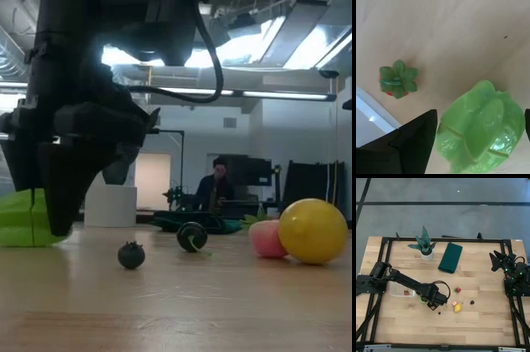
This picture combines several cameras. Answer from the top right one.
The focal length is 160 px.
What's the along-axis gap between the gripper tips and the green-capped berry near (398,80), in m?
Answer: 0.019
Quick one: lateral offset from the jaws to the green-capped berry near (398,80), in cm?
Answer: left 6.0
